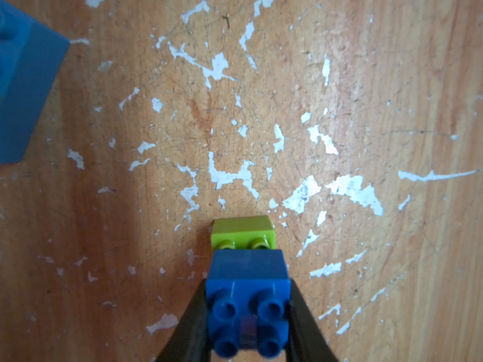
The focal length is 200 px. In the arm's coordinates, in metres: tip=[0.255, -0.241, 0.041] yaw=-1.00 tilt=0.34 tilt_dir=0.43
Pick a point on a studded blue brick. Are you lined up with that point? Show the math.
Studded blue brick: pixel (248, 272)
Going straight down, the gripper lands at: (248, 289)
Offset right in the picture ≈ -0.001 m
Offset up in the picture ≈ 0.017 m
Picture right, in the arm's axes = (cos(yaw), sin(yaw)) = (cos(-1.00), sin(-1.00)) = (0.540, -0.841)
Picture up, in the arm's axes = (-sin(yaw), cos(yaw)) = (0.841, 0.540)
Move = offset right · picture right + offset up · picture up = -0.001 · (0.540, -0.841) + 0.017 · (0.841, 0.540) = (0.014, 0.010) m
New position = tip + move = (0.255, -0.241) + (0.014, 0.010) = (0.269, -0.231) m
Length of the move = √(0.014² + 0.010²) = 0.017 m
Lined up (within 0.02 m)? 0.017 < 0.02, so yes
